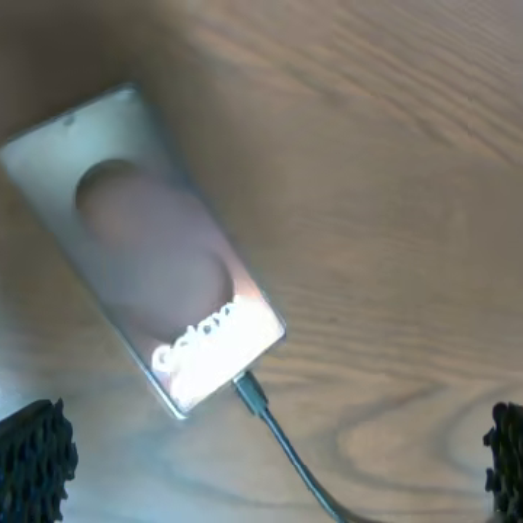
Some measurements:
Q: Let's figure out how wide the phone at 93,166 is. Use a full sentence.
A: The phone at 93,166 has a width of 7.4 centimeters.
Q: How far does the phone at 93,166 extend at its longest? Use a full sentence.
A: The span of the phone at 93,166 along its longest direction is 16.1 centimeters.
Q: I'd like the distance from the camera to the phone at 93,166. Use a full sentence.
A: The phone at 93,166 is at a depth of 23.7 centimeters.
